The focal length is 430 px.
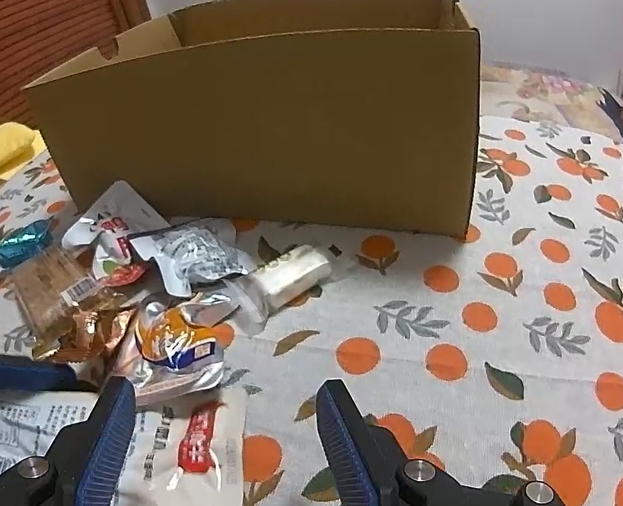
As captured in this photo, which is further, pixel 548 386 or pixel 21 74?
pixel 21 74

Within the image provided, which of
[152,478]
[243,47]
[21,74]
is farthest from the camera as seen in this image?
[21,74]

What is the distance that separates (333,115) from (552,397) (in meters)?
0.17

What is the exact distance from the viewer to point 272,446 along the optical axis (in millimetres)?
161

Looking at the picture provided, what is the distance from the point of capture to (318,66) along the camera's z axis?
0.20 meters

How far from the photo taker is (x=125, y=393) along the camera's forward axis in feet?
0.32

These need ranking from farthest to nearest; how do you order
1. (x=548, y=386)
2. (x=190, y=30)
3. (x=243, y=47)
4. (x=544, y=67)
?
(x=544, y=67) > (x=190, y=30) > (x=243, y=47) > (x=548, y=386)

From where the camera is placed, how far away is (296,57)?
0.20 meters

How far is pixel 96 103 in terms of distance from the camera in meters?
0.24

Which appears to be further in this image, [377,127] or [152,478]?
[377,127]

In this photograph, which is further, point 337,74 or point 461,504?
point 337,74

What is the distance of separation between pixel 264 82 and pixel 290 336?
0.13 metres

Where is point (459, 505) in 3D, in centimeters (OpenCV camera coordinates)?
(3.0, 4.6, 6.6)

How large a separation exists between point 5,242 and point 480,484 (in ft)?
1.10

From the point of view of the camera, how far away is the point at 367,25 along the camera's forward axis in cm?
38.1

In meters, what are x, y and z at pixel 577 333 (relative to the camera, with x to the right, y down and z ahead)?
(0.140, 0.037, 0.186)

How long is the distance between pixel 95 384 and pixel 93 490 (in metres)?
0.13

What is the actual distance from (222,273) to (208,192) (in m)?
0.07

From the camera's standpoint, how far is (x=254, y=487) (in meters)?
0.15

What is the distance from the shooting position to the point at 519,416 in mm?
158

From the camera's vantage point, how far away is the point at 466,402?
16.8 cm

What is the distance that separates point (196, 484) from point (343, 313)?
11.1 centimetres

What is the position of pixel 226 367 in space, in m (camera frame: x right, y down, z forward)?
(-0.040, 0.055, 0.195)
